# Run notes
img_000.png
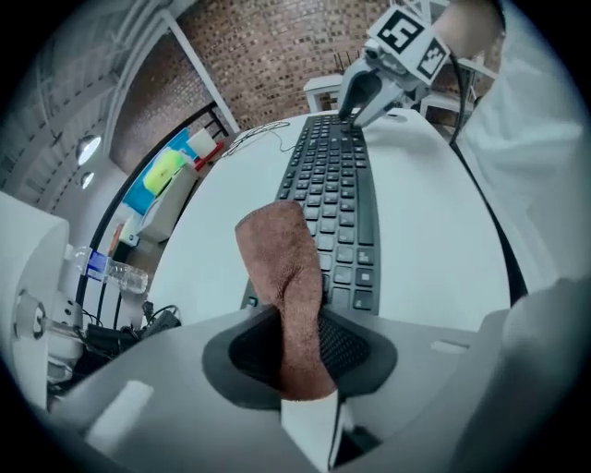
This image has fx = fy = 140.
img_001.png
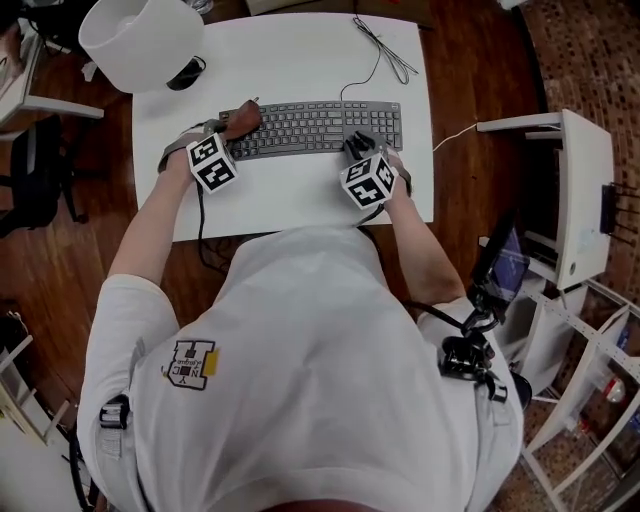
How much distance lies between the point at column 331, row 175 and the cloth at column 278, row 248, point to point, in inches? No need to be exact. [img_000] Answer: about 5 inches
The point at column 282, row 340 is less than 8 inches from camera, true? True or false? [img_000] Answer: true
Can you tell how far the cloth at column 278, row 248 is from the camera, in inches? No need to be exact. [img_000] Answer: about 4 inches
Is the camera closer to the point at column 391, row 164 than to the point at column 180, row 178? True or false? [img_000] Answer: true
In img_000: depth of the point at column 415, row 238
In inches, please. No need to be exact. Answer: about 5 inches
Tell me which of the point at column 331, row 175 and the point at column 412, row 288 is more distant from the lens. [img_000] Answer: the point at column 331, row 175
